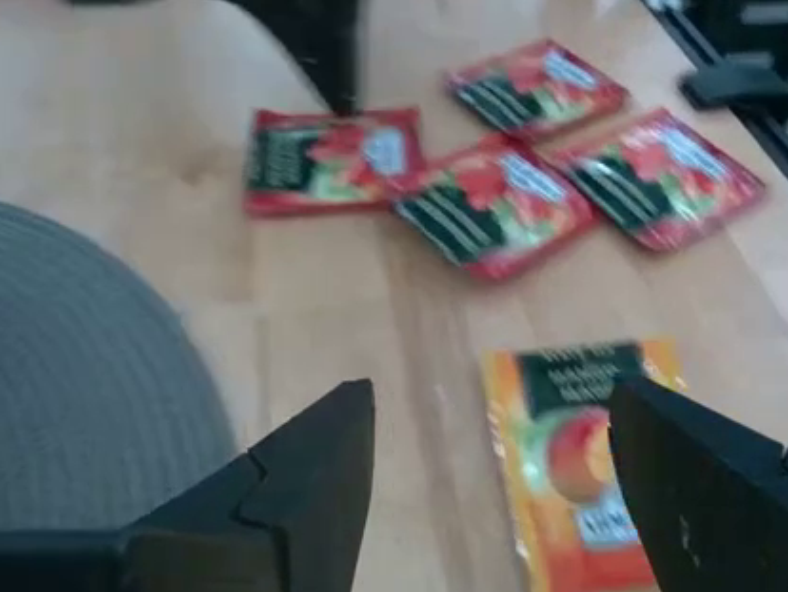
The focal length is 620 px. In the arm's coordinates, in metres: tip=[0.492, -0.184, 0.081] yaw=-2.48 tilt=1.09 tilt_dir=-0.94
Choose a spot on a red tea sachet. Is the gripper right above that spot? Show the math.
Red tea sachet: at (330, 162)
Spot straight below the gripper: (452, 547)
Gap right in the picture ≈ -0.049 m
Gap up in the picture ≈ 0.155 m
Picture right, in the arm's axes = (cos(yaw), sin(yaw)) = (cos(-2.48), sin(-2.48)) = (-0.789, -0.614)
Picture up, in the arm's axes = (-sin(yaw), cos(yaw)) = (0.614, -0.789)
Move = gap right * picture right + gap up * picture up = -0.049 * (-0.789, -0.614) + 0.155 * (0.614, -0.789) = (0.134, -0.092) m
Goal = tip + move = (0.492, -0.184) + (0.134, -0.092) = (0.626, -0.276) m
Length of the move = sqrt(0.134^2 + (-0.092)^2) = 0.163 m
Lined up (within 0.02 m)? 0.163 >= 0.02, so no
